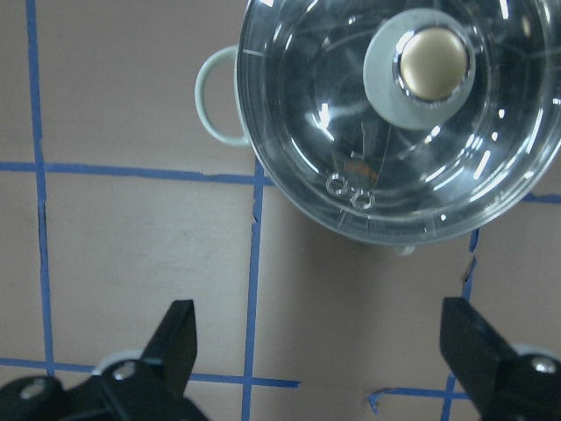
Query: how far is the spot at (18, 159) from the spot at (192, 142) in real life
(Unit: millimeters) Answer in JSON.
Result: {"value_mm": 191}
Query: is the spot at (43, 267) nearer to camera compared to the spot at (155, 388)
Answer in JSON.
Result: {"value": false}
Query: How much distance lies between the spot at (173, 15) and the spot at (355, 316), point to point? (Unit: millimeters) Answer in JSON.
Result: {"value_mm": 375}
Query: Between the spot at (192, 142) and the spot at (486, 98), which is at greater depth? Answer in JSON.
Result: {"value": "spot at (192, 142)"}
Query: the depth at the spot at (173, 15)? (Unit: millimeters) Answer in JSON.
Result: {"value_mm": 411}
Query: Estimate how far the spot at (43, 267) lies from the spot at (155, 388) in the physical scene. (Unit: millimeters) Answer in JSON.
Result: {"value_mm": 451}
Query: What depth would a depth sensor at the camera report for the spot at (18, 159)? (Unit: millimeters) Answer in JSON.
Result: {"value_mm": 443}
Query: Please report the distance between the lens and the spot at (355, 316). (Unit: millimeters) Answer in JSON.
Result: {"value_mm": 469}
